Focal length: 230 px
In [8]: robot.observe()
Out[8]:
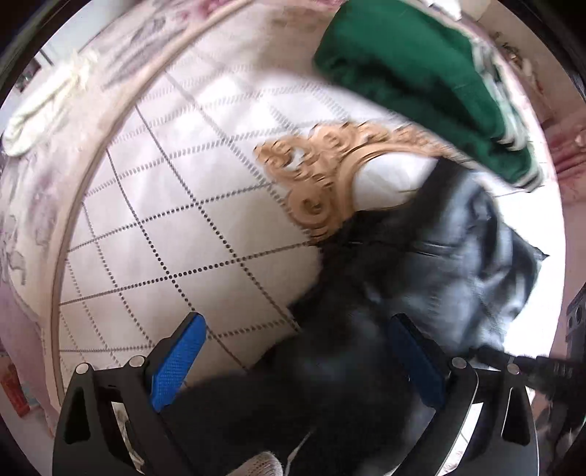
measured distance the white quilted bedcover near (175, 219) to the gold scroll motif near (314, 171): 11.3 cm
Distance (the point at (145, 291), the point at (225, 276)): 6.8 cm
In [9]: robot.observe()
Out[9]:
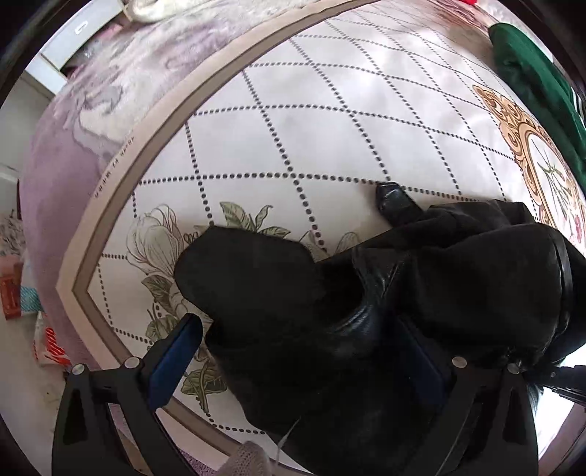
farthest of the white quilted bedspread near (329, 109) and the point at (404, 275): The white quilted bedspread near (329, 109)
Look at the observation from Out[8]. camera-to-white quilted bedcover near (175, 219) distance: 15.3 cm
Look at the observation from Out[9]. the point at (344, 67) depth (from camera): 15.6 cm
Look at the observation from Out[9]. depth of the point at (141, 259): 13.5 cm
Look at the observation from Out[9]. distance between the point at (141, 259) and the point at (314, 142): 14.8 cm
